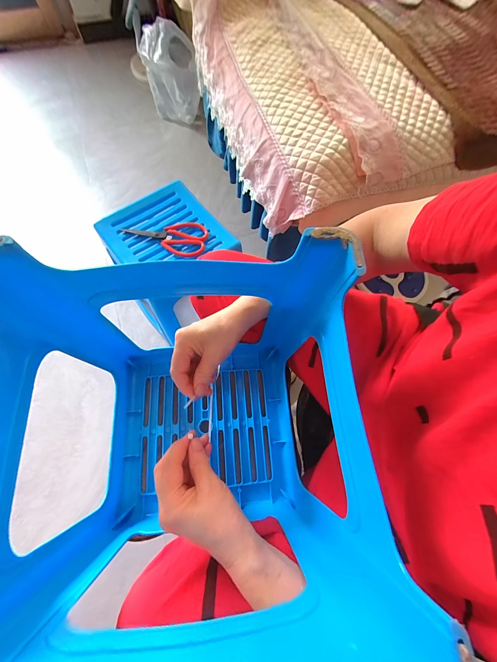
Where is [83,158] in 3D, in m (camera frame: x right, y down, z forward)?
(-0.708, -0.740, 1.116)

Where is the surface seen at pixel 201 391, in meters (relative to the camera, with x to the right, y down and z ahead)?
(-0.059, 0.076, 0.329)

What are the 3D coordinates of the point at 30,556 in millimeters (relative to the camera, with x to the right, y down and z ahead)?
(-202, 209, 240)

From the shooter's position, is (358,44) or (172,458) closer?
(172,458)

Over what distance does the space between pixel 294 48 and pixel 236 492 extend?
3.581 feet

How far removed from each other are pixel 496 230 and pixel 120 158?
1.390 metres

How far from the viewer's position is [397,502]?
0.292 metres

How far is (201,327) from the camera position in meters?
0.321

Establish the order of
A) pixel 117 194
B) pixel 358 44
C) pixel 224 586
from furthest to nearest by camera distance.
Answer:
pixel 117 194, pixel 358 44, pixel 224 586

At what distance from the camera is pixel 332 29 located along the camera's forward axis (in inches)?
32.04

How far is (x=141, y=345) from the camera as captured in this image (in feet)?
2.913

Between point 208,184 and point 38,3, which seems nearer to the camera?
point 208,184

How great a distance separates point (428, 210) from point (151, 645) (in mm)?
452

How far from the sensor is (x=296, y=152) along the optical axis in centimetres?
58.8

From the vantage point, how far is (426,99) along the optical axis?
26.03 inches

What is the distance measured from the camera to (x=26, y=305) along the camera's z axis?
0.840 feet

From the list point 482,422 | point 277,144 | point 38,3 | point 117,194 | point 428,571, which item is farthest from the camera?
point 38,3

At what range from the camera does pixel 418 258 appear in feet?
0.937

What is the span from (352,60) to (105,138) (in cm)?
112.1

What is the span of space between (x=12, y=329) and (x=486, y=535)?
0.439 m

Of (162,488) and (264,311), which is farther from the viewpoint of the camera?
(264,311)

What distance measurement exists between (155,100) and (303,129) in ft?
3.418

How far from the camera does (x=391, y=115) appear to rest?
627 mm
